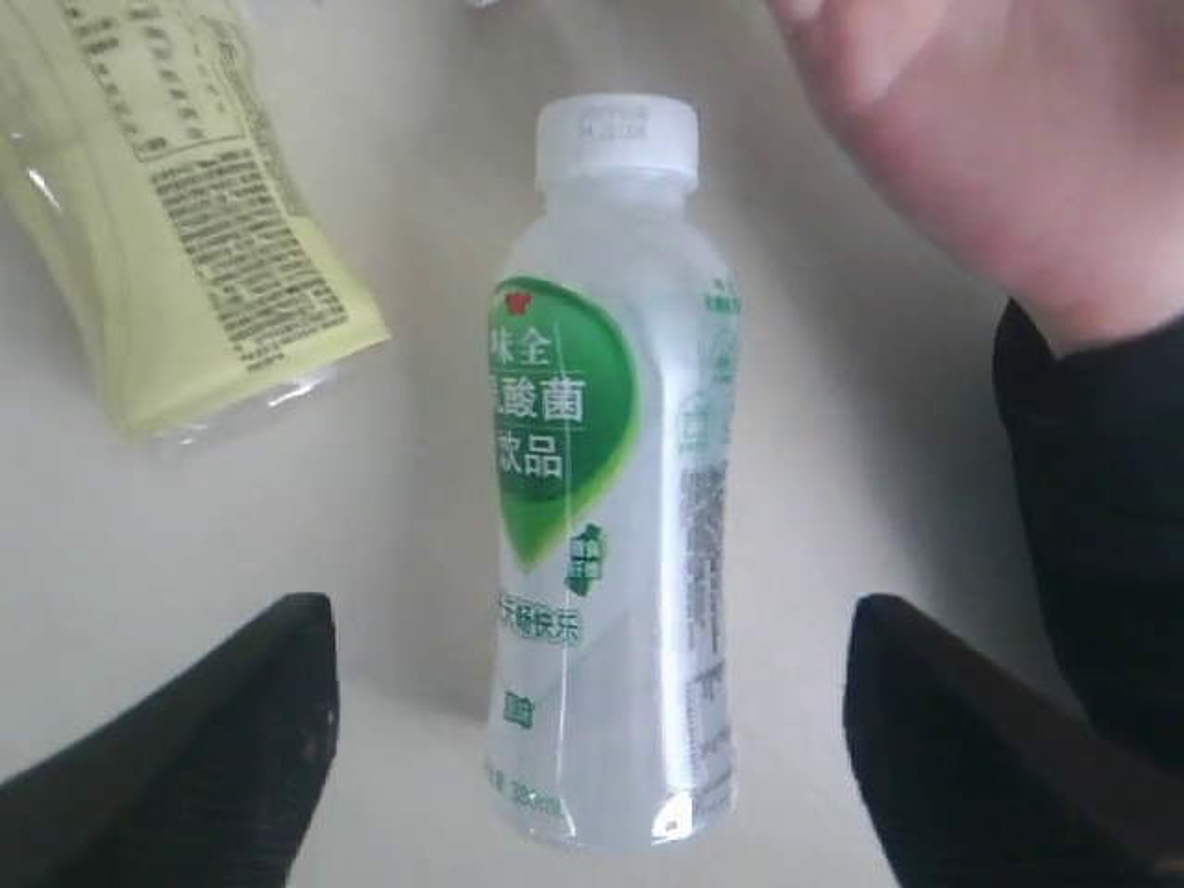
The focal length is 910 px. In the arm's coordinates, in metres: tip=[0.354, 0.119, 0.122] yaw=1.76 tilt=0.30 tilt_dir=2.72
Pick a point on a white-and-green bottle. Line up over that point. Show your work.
White-and-green bottle: pixel (592, 481)
Going straight down, the gripper lands at: (517, 505)
Error right in the picture ≈ 0.016 m
Error up in the picture ≈ 0.008 m
Picture right, in the arm's axes = (cos(yaw), sin(yaw)) = (cos(1.76), sin(1.76)) = (-0.188, 0.982)
Picture up, in the arm's axes = (-sin(yaw), cos(yaw)) = (-0.982, -0.188)
Move = error right × picture right + error up × picture up = 0.016 × (-0.188, 0.982) + 0.008 × (-0.982, -0.188) = (-0.011, 0.014) m
Goal = tip + move = (0.354, 0.119) + (-0.011, 0.014) = (0.343, 0.133) m
Distance to move = √((-0.011)² + 0.014²) = 0.018 m
Lined up to begin with (within 0.02 m)? 0.018 < 0.02, so yes
